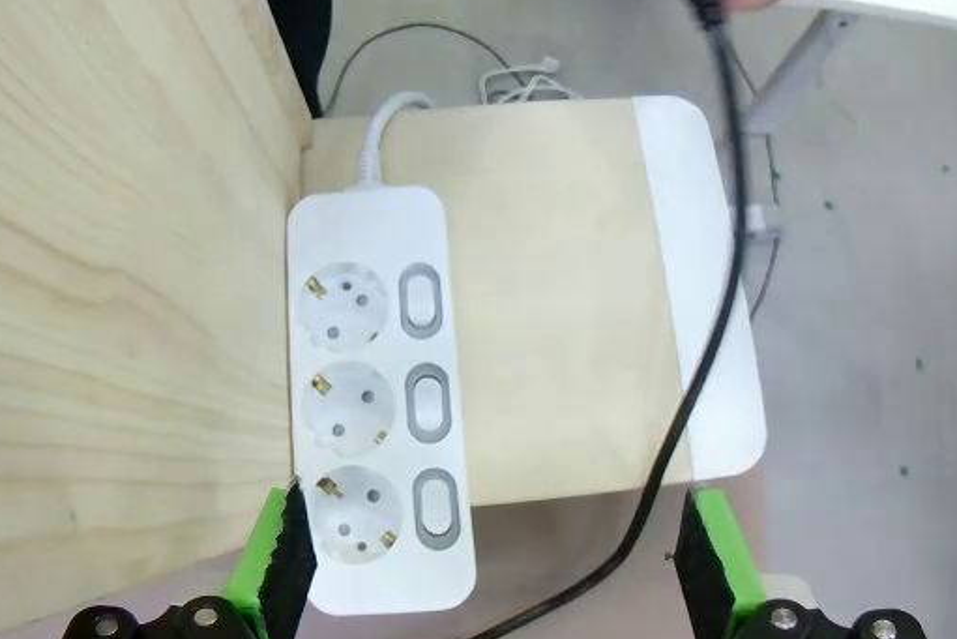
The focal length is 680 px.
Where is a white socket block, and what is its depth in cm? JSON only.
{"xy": [377, 398], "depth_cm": 27.1}
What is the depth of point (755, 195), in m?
1.36
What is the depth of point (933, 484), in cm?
123.2
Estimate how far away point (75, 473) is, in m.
0.10
